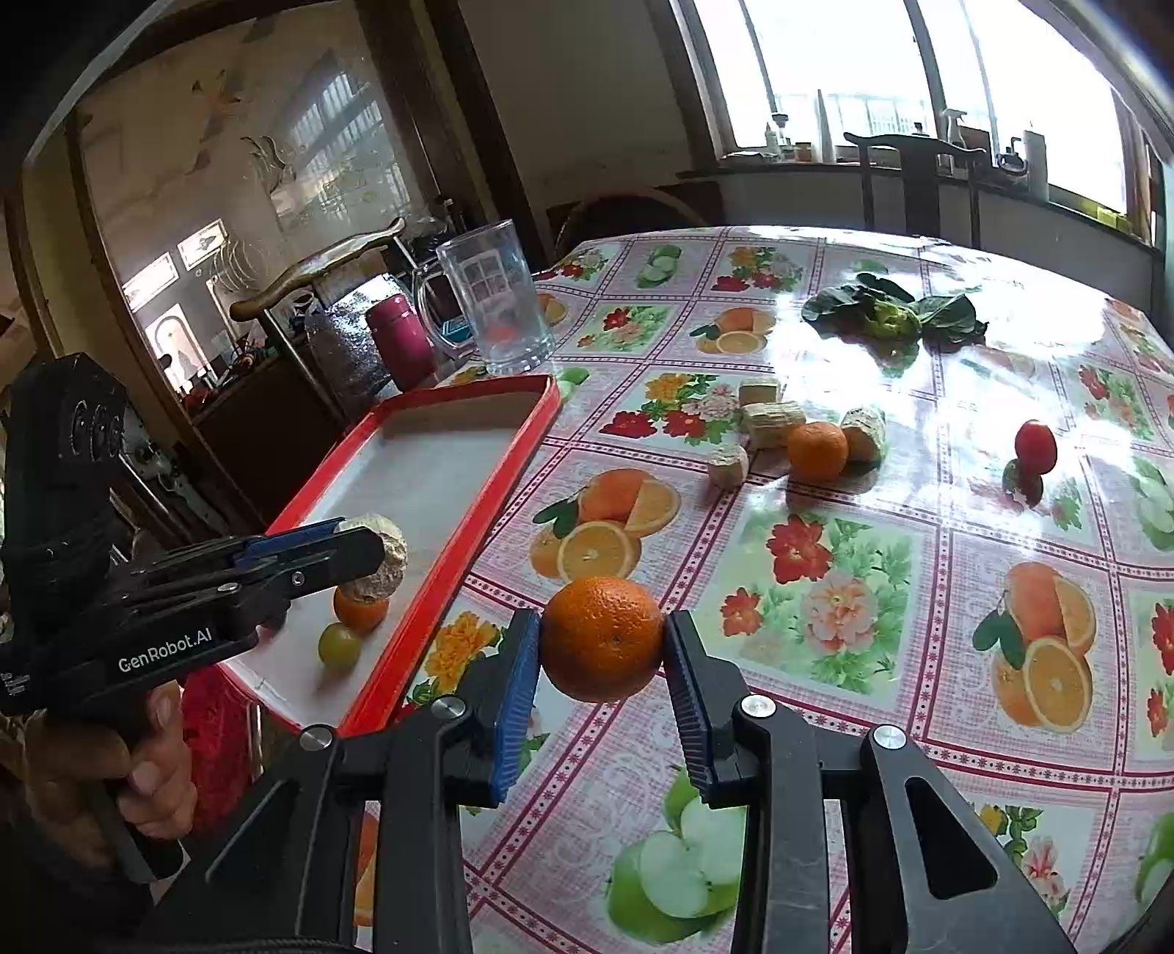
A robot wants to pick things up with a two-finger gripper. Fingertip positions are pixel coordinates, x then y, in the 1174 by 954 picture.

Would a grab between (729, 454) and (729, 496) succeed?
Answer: Yes

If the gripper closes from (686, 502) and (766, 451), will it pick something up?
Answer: No

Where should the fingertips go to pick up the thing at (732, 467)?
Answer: [[692, 477], [768, 471]]

